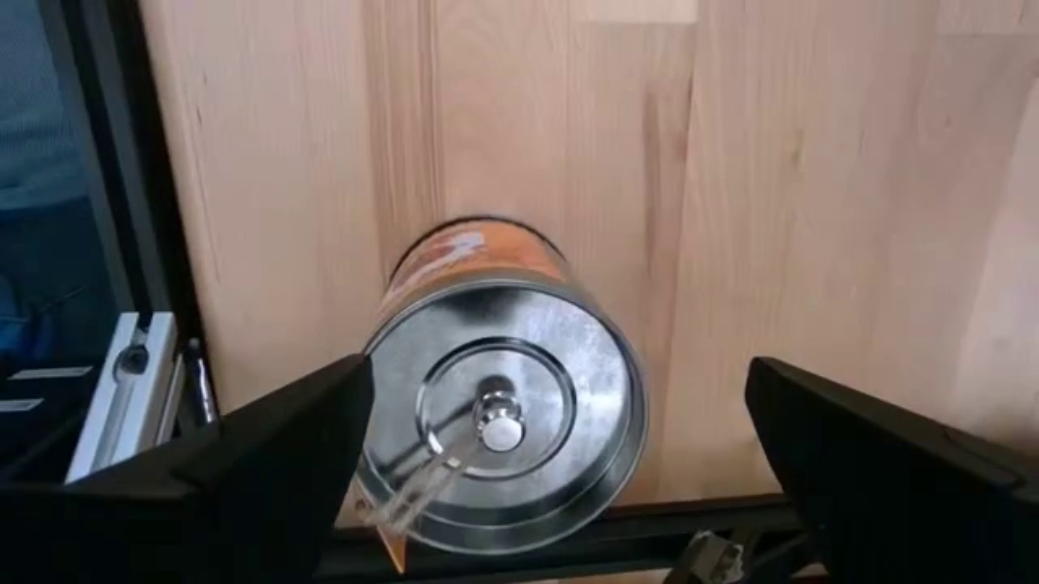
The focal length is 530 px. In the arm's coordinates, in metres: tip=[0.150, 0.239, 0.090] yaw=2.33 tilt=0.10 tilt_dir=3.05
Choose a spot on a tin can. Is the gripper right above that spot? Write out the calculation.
Tin can: pixel (507, 367)
Spot straight below the gripper: (554, 340)
Offset right in the image: about -0.012 m
Offset up in the image: about -0.007 m
Image right, in the arm's axes = (cos(yaw), sin(yaw)) = (cos(2.33), sin(2.33)) = (-0.688, 0.725)
Image up, in the arm's axes = (-sin(yaw), cos(yaw)) = (-0.725, -0.688)
Move = offset right * image right + offset up * image up = -0.012 * (-0.688, 0.725) + (-0.007) * (-0.725, -0.688) = (0.013, -0.004) m
Goal = tip + move = (0.150, 0.239) + (0.013, -0.004) = (0.163, 0.235) m
Length of the move = sqrt(0.013^2 + (-0.004)^2) = 0.014 m
Lined up (within 0.02 m)? 0.014 < 0.02, so yes
